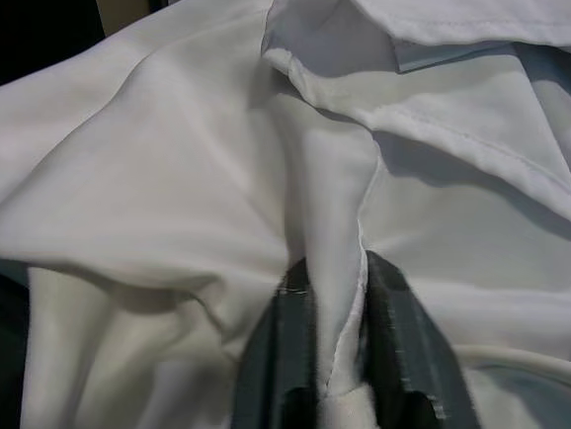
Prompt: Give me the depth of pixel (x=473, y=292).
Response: 4.2 inches.

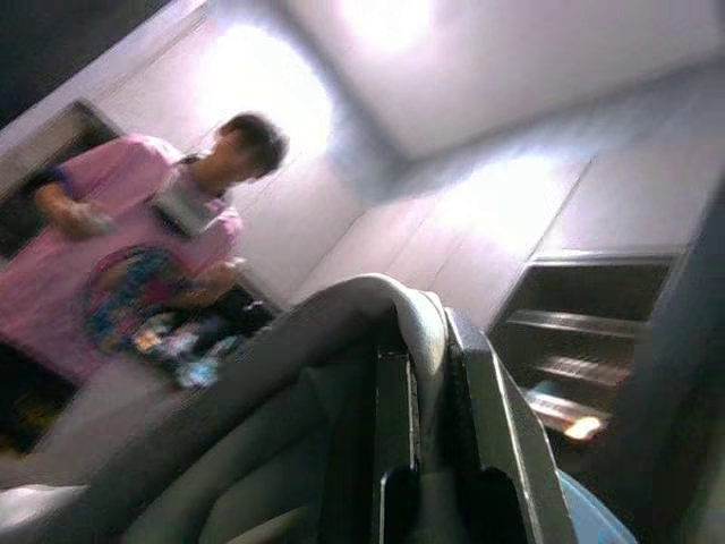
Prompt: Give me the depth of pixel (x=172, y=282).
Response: 46.4 inches.

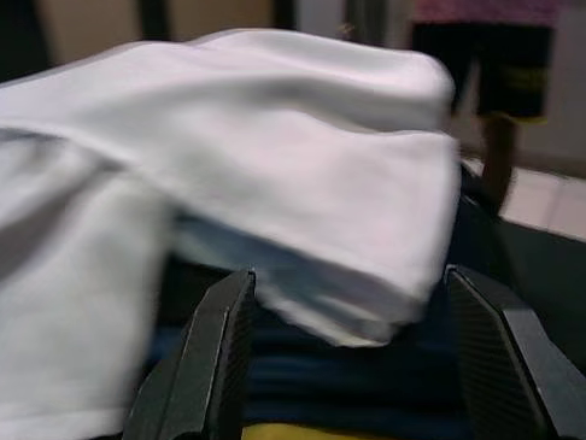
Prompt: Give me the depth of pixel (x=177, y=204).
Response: 6.7 inches.

